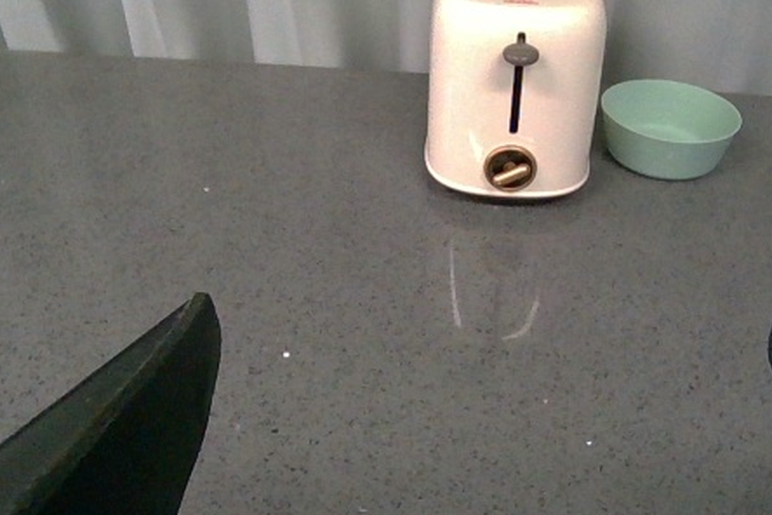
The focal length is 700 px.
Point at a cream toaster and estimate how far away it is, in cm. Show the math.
Location: (515, 75)
Edge pixels: (429, 63), (599, 72)
Apparent size = √((599 − 429)² + (72 − 63)²) = 170 px
Actual size ≈ 12.4 cm
Distance from the camera = focal length × actual size ÷ apparent size = 700 × 12.4 ÷ 170 = 51.1 cm
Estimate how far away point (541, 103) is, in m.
0.498
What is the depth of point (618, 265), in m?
0.498
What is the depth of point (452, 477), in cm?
35.2
